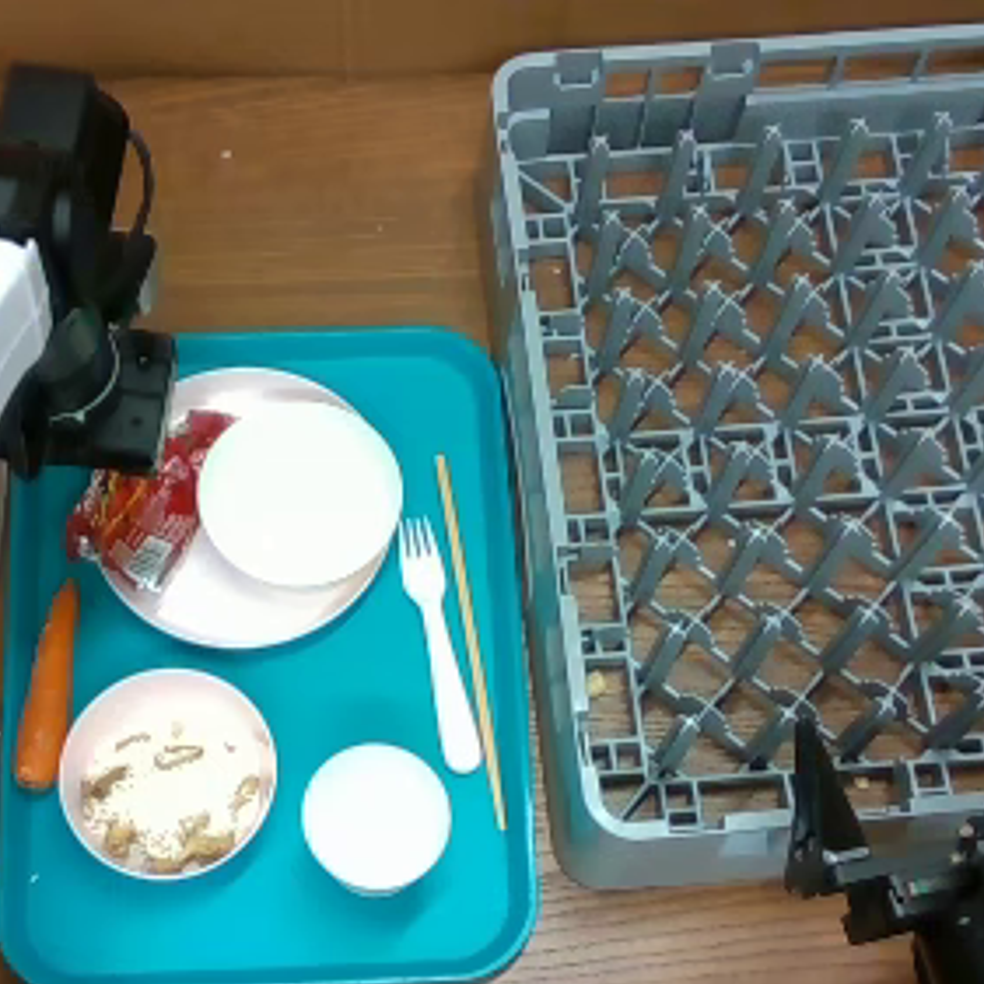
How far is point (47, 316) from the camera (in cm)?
62.9
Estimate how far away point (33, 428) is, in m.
0.785
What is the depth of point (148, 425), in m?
0.785
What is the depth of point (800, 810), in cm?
74.1
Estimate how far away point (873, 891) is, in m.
0.686
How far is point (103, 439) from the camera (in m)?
0.784
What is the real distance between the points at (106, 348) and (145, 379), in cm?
4.1
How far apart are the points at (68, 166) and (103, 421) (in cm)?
17.4
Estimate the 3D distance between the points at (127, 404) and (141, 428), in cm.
1.5
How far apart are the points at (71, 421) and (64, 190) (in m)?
0.163
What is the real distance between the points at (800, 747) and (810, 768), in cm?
1.9
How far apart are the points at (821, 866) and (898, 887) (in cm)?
3.3
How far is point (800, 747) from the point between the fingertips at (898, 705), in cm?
5.3
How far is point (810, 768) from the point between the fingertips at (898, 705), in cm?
6.1
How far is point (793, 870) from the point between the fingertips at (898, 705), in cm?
9.2
